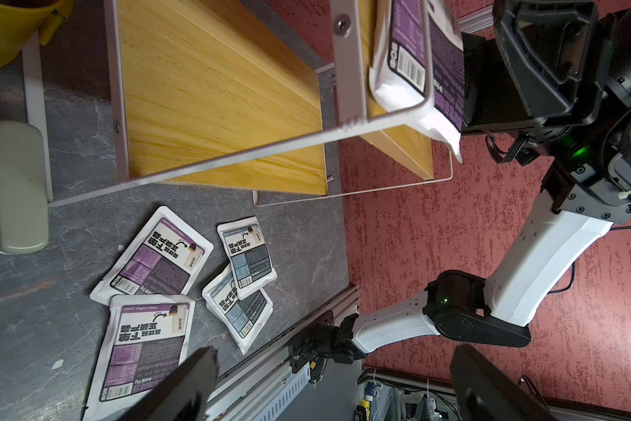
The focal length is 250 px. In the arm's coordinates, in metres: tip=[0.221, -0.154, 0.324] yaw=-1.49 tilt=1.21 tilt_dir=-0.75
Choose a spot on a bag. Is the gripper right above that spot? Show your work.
Bag: at (160, 263)
Where the gripper would land: (42, 308)
Gap right in the picture ≈ 0.094 m
Gap up in the picture ≈ 0.044 m
Picture right, in the arm's axes = (cos(yaw), sin(yaw)) = (cos(-1.49), sin(-1.49)) = (0.081, -0.997)
Picture up, in the arm's axes = (-sin(yaw), cos(yaw)) = (0.997, 0.081)
Move = gap right * picture right + gap up * picture up = 0.094 * (0.081, -0.997) + 0.044 * (0.997, 0.081) = (0.051, -0.090) m
Goal = tip + move = (0.221, -0.154) + (0.051, -0.090) = (0.272, -0.244) m
Length of the move = sqrt(0.051^2 + (-0.090)^2) = 0.103 m
Lined up (within 0.02 m)? 0.103 >= 0.02, so no
